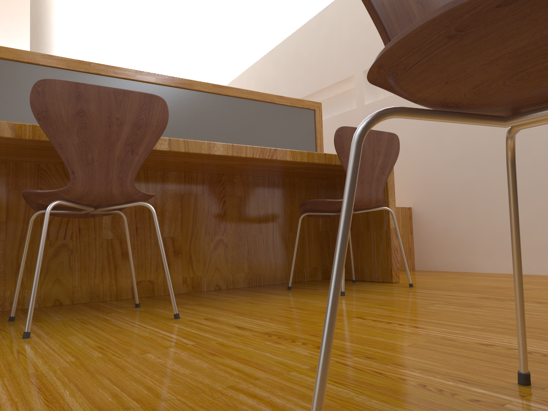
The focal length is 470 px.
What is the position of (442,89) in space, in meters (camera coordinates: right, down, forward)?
(0.16, -0.11, 0.44)

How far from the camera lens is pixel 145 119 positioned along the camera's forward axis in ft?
4.71

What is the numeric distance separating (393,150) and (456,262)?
1117 mm

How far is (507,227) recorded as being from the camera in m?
2.61

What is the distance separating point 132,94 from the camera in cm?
141

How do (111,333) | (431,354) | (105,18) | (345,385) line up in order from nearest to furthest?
(345,385), (431,354), (111,333), (105,18)

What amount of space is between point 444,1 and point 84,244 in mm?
1699

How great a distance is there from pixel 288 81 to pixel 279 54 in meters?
0.33

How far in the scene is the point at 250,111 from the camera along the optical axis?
98.5 inches

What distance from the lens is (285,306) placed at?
1624 millimetres

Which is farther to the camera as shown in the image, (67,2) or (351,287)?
(67,2)

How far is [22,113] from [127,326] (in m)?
1.07

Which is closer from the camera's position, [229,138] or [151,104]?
[151,104]

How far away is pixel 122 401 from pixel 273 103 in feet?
6.85

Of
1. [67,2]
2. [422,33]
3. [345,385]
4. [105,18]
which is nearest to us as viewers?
[422,33]

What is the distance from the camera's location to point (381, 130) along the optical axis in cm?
339

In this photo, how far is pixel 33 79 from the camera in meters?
1.92

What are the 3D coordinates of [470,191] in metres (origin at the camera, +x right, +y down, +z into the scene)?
(1.16, -0.08, 2.81)

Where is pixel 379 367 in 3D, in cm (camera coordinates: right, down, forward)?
(18, 28, 82)

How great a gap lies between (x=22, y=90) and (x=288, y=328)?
146cm

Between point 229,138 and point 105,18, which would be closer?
point 229,138

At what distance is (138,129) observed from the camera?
1.42 meters

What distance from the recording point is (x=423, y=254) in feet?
10.1
